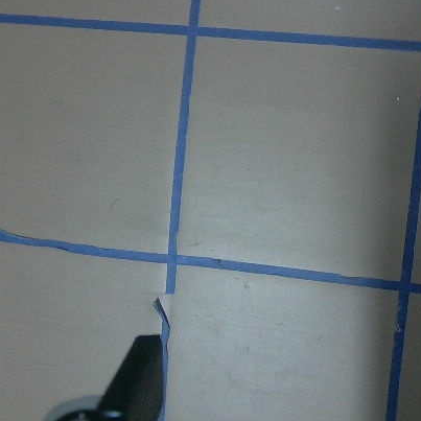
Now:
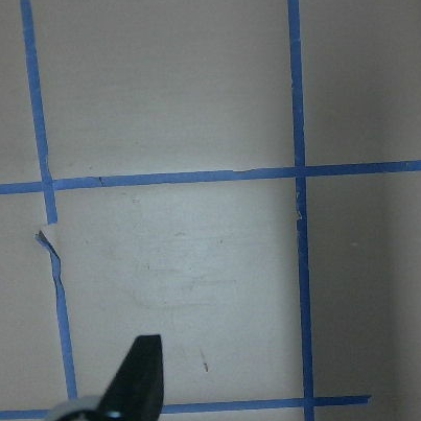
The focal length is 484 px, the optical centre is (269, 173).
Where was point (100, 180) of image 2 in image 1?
[219, 262]
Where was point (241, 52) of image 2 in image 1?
[366, 170]
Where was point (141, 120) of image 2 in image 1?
[265, 216]
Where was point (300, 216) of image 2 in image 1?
[398, 329]
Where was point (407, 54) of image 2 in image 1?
out of view
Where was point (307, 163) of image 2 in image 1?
[413, 280]
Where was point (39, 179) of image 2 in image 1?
[166, 252]
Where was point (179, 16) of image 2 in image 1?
[315, 130]
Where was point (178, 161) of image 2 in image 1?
[291, 257]
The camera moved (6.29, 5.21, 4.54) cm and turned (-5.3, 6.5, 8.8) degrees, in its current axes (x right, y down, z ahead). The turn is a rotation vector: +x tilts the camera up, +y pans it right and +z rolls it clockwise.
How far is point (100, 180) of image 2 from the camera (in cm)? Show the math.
Same point in image 1: (219, 262)
Lens distortion: small
Without the rotation = (219, 262) rotated by (5.3, -6.5, -8.8) degrees = (175, 228)
Parallax in x = 175 - 100 = 75 px
Pixels from centre = 175 - 269 = -94 px
Depth = (focal length * move right - pixels from centre * move ahead) / parallax = (484 * 6.29 - (-94) * 4.54) / 75 = (3044.36 - (-426.76)) / 75 = 3471.12 / 75 = 46.3 cm
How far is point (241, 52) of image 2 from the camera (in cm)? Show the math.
Same point in image 1: (366, 170)
Lens distortion: small
Without the rotation = (366, 170) rotated by (5.3, -6.5, -8.8) degrees = (306, 115)
Parallax in x = 306 - 241 = 65 px
Pixels from centre = 306 - 269 = 37 px
Depth = (focal length * move right - pixels from centre * move ahead) / parallax = (484 * 6.29 - 37 * 4.54) / 65 = (3044.36 - 167.98) / 65 = 2876.38 / 65 = 44.3 cm
